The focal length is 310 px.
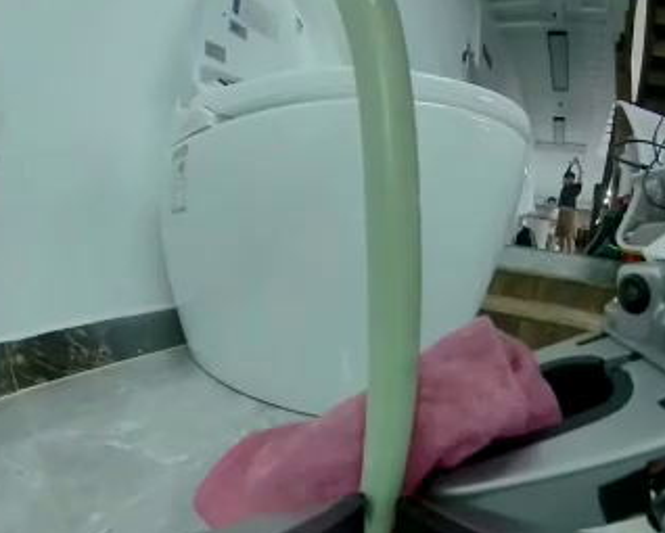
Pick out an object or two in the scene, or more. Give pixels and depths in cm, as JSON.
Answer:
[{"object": "handle", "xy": [385, 439], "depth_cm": 9.2}]

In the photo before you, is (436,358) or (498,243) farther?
(498,243)

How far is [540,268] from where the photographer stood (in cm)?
107.1

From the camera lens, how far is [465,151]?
334 millimetres

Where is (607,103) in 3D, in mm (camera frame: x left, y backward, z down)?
(-3385, -3156, -2345)

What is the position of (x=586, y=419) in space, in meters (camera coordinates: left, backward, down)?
(-0.087, -0.079, 0.049)

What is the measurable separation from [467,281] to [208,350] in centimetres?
44.4

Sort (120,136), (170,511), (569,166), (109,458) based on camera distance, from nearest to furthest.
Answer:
(170,511)
(109,458)
(120,136)
(569,166)

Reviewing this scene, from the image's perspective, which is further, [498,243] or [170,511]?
[498,243]

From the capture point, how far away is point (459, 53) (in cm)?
199.3

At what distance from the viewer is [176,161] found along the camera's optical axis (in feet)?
1.628

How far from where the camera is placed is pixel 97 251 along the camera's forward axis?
1.911ft

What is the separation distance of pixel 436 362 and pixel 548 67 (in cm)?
482.7

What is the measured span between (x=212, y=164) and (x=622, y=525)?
65.6 cm

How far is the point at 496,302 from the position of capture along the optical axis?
95.6 cm

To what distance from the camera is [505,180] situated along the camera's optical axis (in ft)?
1.182

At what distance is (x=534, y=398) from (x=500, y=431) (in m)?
0.022

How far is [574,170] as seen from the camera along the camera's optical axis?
4.117 metres
